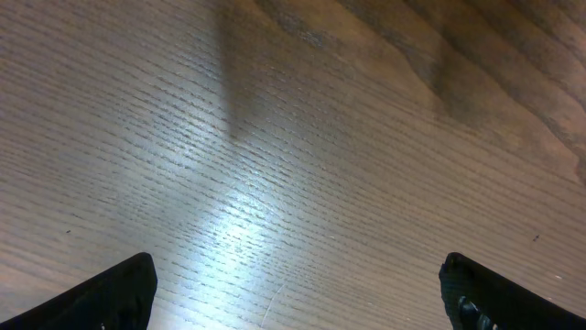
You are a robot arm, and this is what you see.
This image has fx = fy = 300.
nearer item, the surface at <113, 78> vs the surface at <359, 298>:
the surface at <113, 78>
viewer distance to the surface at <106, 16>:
11.8 centimeters
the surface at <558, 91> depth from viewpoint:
13.5 centimeters
